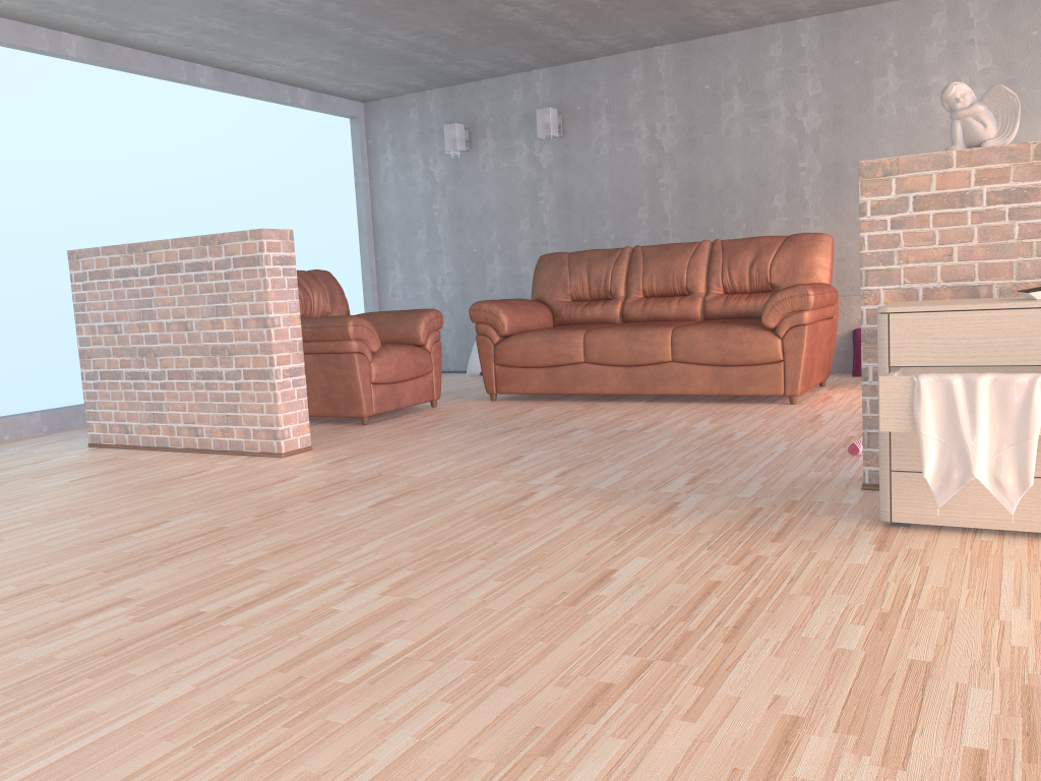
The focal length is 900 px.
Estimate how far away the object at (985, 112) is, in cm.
274.8
